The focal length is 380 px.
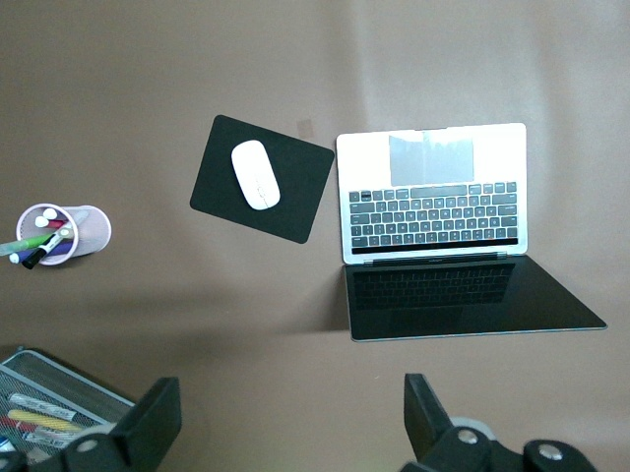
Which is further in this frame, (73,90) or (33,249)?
(73,90)

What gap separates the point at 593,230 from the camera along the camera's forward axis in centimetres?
62.3

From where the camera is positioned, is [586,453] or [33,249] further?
[586,453]

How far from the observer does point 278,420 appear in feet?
2.197

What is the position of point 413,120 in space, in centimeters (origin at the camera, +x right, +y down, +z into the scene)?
(15.5, -19.4, 61.5)

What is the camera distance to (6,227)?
653 millimetres

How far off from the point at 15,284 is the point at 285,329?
1.581 ft

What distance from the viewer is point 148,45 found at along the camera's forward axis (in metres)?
0.618

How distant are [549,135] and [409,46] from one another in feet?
0.875

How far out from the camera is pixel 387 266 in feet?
2.047

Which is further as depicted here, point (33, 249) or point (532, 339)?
point (532, 339)

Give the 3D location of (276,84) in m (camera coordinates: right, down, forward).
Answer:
(-0.068, -0.254, 0.617)

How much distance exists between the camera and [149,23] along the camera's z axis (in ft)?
2.017

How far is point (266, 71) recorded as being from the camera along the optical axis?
0.616 meters

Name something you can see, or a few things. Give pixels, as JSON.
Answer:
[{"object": "mesh tray", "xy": [48, 408]}]

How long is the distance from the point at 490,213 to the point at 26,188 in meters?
0.783

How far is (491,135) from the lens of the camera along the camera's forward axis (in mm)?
609

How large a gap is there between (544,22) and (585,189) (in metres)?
0.273
